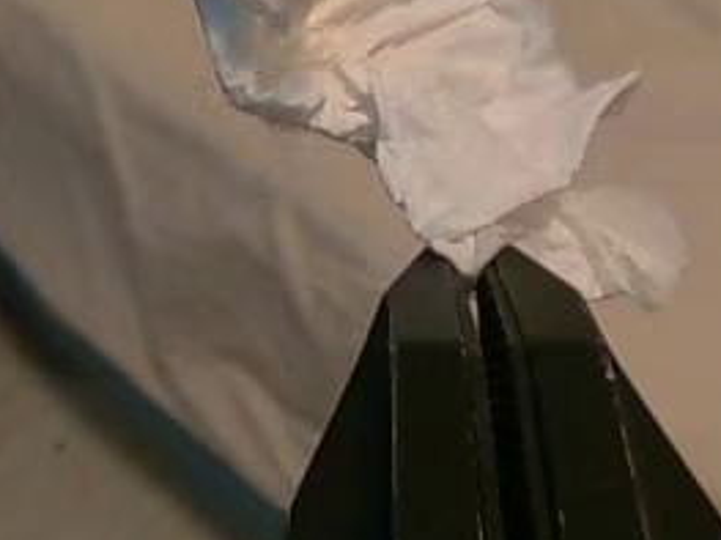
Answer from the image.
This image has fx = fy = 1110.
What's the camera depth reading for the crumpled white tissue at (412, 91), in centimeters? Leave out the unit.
12.2
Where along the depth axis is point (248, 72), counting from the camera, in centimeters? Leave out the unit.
12.6
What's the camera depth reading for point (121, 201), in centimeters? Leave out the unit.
63.2
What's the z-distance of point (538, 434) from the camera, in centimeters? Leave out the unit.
7.9
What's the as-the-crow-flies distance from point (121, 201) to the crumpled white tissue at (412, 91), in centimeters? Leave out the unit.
53.0
